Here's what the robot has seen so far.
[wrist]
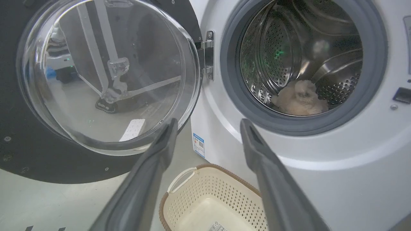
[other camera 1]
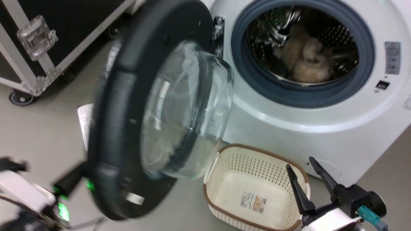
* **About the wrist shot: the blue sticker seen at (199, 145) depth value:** 0.70 metres
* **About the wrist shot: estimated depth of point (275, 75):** 0.72 metres
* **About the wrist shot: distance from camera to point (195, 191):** 0.55 metres
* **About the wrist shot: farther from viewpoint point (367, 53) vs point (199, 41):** point (199, 41)
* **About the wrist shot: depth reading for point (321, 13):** 0.51 metres
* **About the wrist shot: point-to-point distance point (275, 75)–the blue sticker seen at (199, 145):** 0.48 metres
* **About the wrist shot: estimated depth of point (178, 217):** 0.51 metres
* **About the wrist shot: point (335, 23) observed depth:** 0.50 metres
